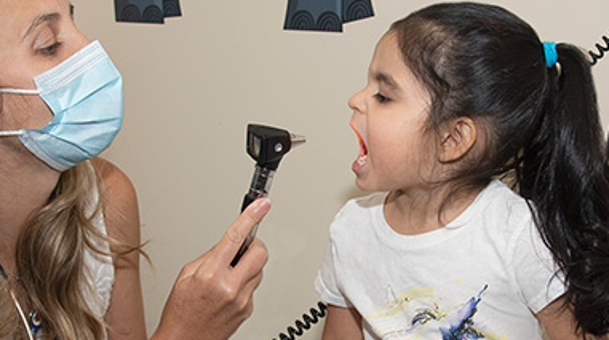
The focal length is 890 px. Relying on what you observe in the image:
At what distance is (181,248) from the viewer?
7.66ft

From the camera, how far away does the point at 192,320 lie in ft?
3.54

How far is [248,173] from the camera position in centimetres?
219

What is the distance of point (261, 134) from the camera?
43.4 inches

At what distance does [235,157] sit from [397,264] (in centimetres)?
96

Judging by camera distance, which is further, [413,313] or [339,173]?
[339,173]

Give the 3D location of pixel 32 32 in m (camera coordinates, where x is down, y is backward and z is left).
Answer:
(-0.20, -1.25, 0.39)

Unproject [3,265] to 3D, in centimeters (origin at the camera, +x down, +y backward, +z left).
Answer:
(15, -138, 48)

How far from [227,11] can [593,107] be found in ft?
3.53

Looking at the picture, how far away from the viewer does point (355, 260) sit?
1368 millimetres

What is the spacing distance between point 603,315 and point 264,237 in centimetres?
106

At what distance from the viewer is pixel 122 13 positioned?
2.34 metres

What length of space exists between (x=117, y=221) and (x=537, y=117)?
2.31ft

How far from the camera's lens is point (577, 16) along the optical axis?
1722 mm

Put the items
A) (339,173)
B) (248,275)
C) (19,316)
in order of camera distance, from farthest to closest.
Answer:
(339,173), (19,316), (248,275)

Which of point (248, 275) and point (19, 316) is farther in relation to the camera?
point (19, 316)

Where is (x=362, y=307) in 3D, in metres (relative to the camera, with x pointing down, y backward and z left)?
(0.21, -1.33, -0.09)

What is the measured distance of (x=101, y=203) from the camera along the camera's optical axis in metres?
1.48

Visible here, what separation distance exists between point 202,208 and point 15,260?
2.99 feet

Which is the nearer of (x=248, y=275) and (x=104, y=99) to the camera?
(x=248, y=275)

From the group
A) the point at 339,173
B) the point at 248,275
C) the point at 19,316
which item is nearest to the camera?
the point at 248,275

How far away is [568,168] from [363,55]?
2.43 feet

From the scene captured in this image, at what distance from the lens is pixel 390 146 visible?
4.16 ft
